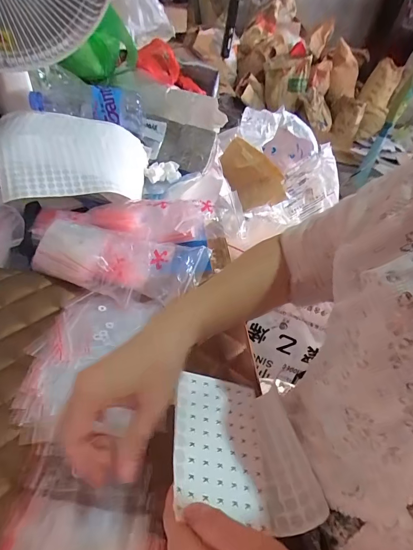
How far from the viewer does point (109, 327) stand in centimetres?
41.0

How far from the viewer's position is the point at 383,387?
0.690 ft

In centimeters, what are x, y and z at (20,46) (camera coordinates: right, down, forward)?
(-27.5, -33.8, 49.0)

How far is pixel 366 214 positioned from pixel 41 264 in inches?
15.73

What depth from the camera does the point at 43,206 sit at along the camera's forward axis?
1.759ft

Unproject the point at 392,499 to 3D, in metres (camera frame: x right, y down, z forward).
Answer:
(0.108, 0.131, 0.192)

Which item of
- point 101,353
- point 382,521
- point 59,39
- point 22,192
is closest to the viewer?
point 382,521

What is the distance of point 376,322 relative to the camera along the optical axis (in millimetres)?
212

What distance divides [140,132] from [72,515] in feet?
1.993

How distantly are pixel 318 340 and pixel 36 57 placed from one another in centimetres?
76.2

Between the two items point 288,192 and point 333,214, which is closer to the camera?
point 333,214

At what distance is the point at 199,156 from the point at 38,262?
1.257 ft

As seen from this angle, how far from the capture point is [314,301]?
372mm

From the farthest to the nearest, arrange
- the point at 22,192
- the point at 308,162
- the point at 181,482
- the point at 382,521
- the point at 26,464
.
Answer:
the point at 308,162 > the point at 22,192 > the point at 26,464 > the point at 181,482 > the point at 382,521

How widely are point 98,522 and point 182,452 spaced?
9.4 centimetres

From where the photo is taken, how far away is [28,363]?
362 mm

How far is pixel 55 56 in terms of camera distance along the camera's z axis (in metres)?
0.545

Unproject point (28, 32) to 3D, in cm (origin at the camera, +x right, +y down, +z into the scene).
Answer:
(-24.8, -33.7, 46.1)

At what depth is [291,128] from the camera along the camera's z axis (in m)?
1.735

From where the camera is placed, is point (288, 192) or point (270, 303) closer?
point (270, 303)

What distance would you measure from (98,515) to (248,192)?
4.091 feet

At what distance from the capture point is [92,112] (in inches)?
24.46

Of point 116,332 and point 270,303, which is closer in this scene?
point 270,303
